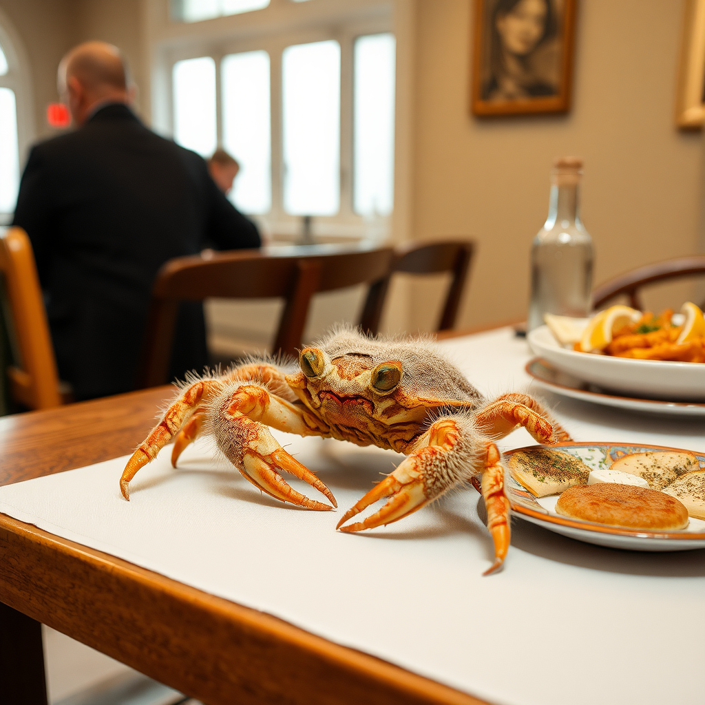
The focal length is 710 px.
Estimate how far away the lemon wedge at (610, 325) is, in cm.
84.5
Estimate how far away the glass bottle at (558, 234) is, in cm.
110.3
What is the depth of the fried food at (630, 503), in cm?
38.1
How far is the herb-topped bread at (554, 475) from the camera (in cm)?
45.1
